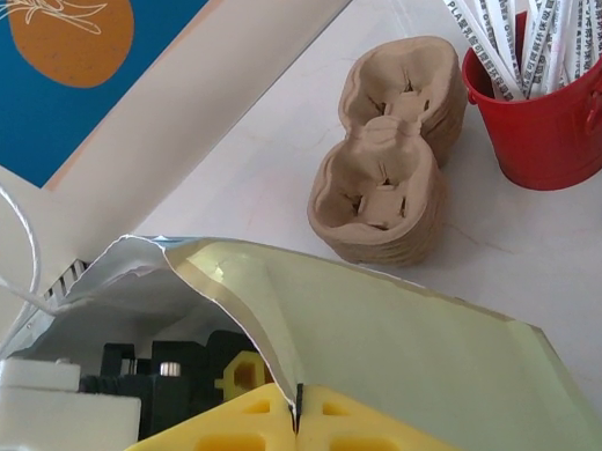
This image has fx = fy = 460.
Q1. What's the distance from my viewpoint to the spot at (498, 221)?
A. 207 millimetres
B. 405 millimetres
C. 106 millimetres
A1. B

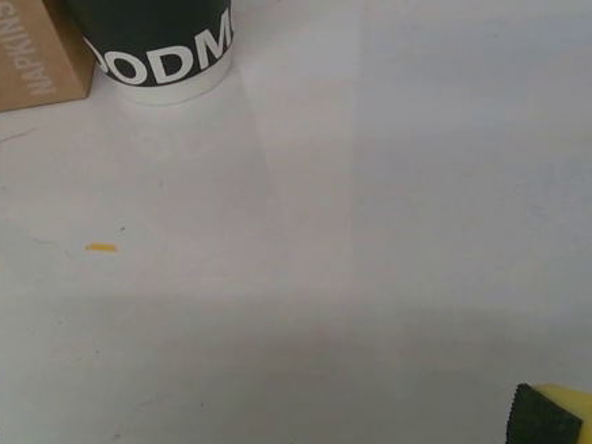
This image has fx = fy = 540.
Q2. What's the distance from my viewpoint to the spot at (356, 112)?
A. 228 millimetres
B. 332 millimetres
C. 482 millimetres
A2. A

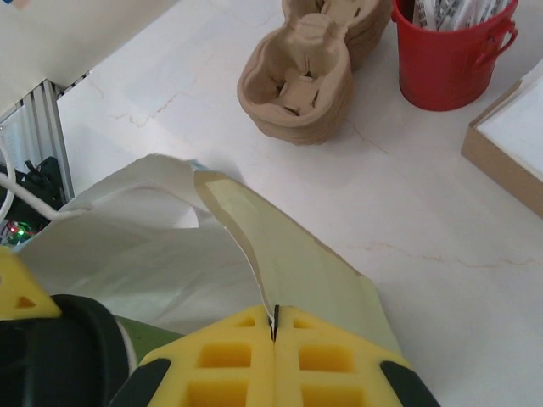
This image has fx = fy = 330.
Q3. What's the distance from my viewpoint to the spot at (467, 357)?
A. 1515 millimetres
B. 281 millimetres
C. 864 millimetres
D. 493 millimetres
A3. B

